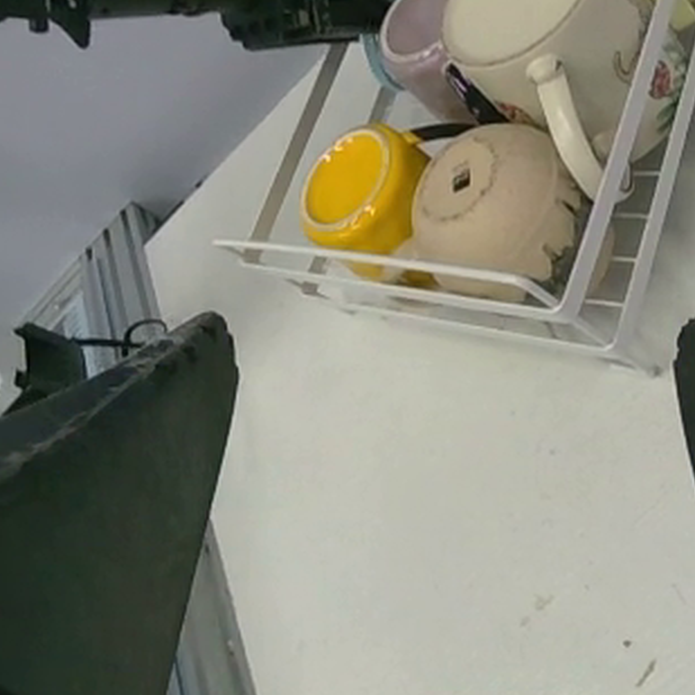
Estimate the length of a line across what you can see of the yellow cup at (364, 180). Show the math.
Actual size ≈ 7.8 cm
Edges: (347, 250), (378, 125)
Size in the image = √((378 − 347)² + (250 − 125)²) = 129 px
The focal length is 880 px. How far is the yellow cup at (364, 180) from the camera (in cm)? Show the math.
Distance from the camera = focal length × actual size / size in the image = 880 × 7.8 / 129 = 53.2 cm
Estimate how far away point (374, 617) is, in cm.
52.3
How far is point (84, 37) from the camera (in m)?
0.461
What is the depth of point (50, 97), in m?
0.843
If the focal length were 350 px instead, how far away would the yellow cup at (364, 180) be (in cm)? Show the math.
Distance from the camera = focal length × actual size / size in the image = 350 × 7.8 / 129 = 21.2 cm
